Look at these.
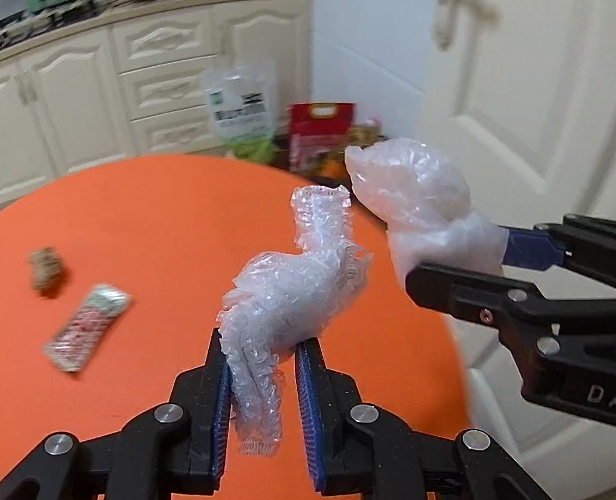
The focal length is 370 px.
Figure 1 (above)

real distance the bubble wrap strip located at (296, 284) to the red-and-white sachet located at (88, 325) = 7.6 in
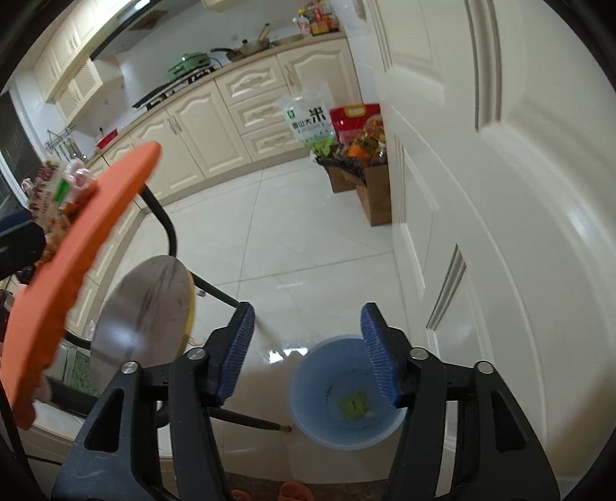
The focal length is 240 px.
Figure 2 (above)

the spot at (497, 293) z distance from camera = 5.3 in
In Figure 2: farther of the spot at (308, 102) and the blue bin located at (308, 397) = The spot at (308, 102)
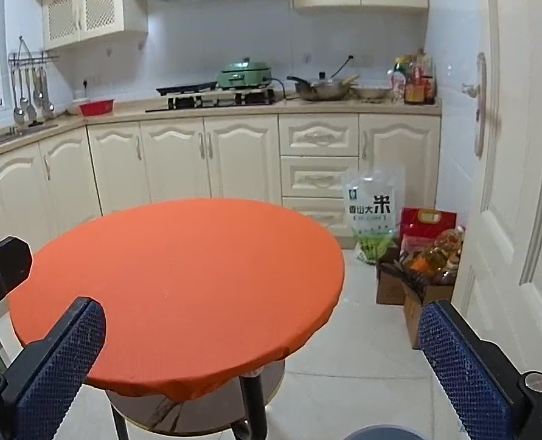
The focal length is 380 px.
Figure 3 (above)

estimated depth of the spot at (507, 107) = 21.0 in
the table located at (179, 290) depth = 18.7 in
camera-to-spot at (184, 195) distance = 75.5 in
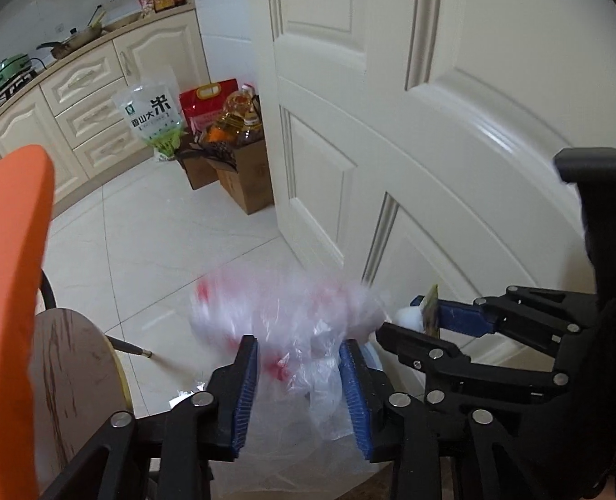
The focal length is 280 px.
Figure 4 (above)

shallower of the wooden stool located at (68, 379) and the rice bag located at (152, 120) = The wooden stool
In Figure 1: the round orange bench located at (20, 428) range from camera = 6.5 in
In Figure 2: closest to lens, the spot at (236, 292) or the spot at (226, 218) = The spot at (236, 292)
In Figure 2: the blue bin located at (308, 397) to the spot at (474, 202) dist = 18.4 in
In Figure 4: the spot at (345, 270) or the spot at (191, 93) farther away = The spot at (191, 93)
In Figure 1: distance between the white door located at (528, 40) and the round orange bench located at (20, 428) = 25.3 in
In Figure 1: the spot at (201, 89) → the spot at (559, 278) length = 52.2 in
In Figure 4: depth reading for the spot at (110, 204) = 42.4 in
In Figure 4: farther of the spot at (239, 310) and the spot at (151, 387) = The spot at (151, 387)
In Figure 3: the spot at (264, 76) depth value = 69.9 in
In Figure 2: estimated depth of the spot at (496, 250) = 5.3 in
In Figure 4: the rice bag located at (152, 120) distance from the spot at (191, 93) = 12.5 in
